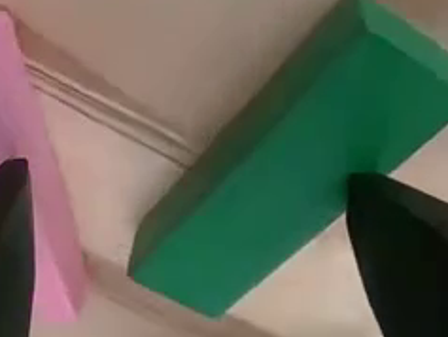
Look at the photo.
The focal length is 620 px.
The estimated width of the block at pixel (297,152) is 2.5cm.
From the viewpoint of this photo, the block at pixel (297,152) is 10.1cm away.
